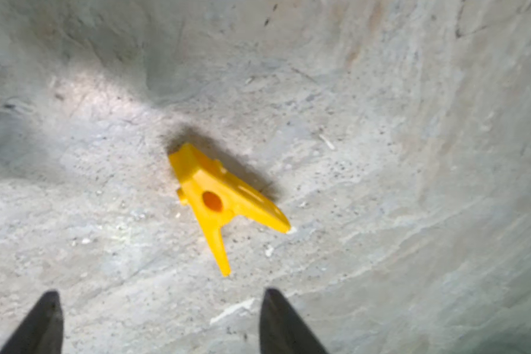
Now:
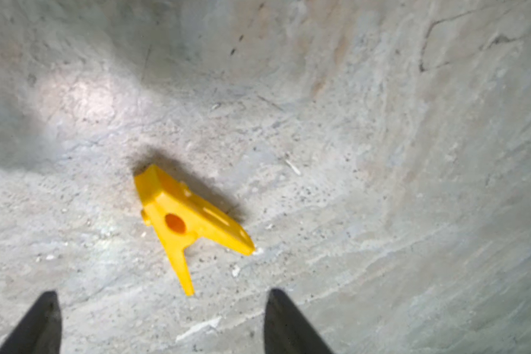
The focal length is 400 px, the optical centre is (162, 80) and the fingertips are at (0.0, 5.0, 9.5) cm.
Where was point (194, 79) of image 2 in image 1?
[228, 52]
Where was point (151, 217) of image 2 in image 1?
[189, 195]
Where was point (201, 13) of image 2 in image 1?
out of view
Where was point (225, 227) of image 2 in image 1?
[261, 205]
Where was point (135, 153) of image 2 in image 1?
[169, 131]
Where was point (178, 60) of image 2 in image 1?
[211, 32]
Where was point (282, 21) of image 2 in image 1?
out of view
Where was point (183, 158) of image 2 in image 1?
[217, 135]
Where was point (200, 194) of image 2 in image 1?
[234, 172]
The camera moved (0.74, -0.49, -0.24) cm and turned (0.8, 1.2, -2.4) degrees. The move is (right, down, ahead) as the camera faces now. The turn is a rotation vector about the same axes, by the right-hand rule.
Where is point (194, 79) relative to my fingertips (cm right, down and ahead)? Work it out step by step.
Same point in image 1: (228, 52)
Lens distortion: small
Without the rotation = (228, 52) rotated by (-0.8, -1.2, 2.4) degrees = (220, 60)
Shift in x = 220 − 194 = 26 px
Pixels from centre = 220 − 162 = 58 px
Depth = (focal length × move right − pixels from centre × move ahead) ÷ shift = (400 × 0.74 − 58 × (-0.24)) ÷ 26 = (296 − (-13.92)) ÷ 26 = 309.92 ÷ 26 = 11.9 cm
Right of the camera = (x − centre x) × depth ÷ focal length = (194 − 162) × 11.9 ÷ 400 = 1.0 cm
Down from the camera = (y − centre y) × depth ÷ focal length = (79 − 80) × 11.9 ÷ 400 = 0.0 cm
From the fingertips = (right, down, depth) − fingertips = (1.0, 0.0, 11.9) − (0.0, 5.0, 9.5) = (1.0, -5.0, 2.4) cm
Would the fingertips close on that exact spot? no
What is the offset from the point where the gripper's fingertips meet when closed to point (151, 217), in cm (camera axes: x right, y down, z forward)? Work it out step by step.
Same point in image 1: (189, 195)
Lens distortion: small
Without the rotation = (189, 195) rotated by (-0.8, -1.2, 2.4) degrees = (176, 202)
Shift in x = 176 − 151 = 25 px
Pixels from centre = 176 − 162 = 14 px
Depth = (focal length × move right − pixels from centre × move ahead) ÷ shift = (400 × 0.74 − 14 × (-0.24)) ÷ 25 = (296 − (-3.36)) ÷ 25 = 299.36 ÷ 25 = 12.0 cm
Right of the camera ≈ -0.3 cm
Down from the camera ≈ 3.8 cm
From the fingertips = (right, down, depth) − fingertips = (-0.3, 3.8, 12.0) − (0.0, 5.0, 9.5) = (-0.3, -1.2, 2.5) cm
Would the fingertips close on that exact spot? no
